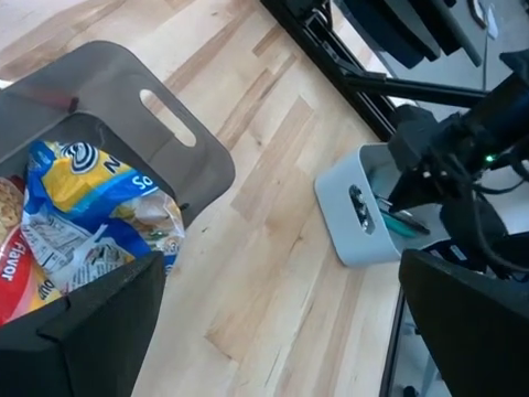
Relative to the gripper, how far over to the left or right is the snack bags near (72, 237)? (Unit: inches) Answer: Left: 4.0 in.
I need the approach-axis distance from the fingertips to the snack bags near (72, 237). (Unit: inches) Answer: 2.7 in.
